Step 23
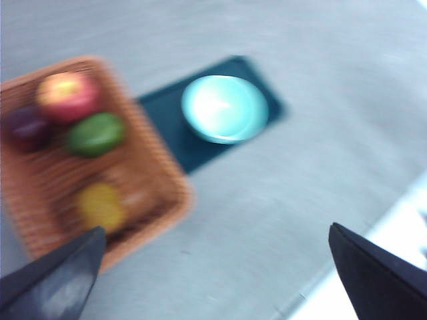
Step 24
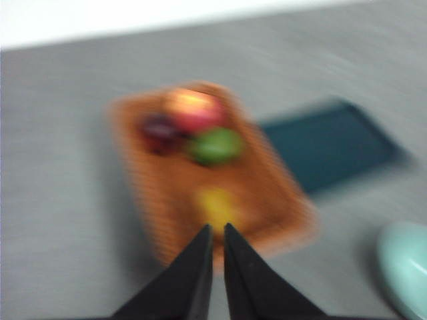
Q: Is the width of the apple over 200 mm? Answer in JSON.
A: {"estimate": false}
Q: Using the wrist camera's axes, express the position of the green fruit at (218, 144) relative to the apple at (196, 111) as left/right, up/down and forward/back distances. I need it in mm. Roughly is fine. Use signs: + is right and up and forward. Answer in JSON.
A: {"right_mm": 34, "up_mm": -52, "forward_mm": -18}
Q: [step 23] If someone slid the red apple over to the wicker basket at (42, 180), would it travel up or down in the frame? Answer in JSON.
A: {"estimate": "down"}
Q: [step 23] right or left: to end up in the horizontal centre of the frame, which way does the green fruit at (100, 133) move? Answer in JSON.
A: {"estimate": "right"}
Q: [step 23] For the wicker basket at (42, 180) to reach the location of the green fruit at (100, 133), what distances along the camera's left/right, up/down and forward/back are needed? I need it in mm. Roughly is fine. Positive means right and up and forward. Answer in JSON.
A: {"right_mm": 83, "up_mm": 66, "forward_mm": -6}
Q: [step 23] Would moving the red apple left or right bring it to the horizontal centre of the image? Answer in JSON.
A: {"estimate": "right"}
